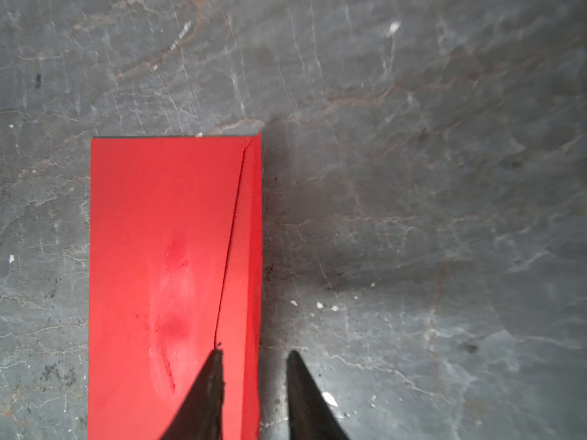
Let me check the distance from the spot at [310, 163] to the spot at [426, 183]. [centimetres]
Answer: Around 5.5 centimetres.
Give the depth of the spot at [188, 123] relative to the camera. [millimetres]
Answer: Around 137 millimetres.
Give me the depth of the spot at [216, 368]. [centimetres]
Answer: Around 7.9 centimetres.
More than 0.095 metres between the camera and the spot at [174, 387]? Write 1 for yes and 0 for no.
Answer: 1
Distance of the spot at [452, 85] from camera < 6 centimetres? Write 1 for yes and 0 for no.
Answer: 0
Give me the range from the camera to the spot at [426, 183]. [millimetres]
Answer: Around 129 millimetres.
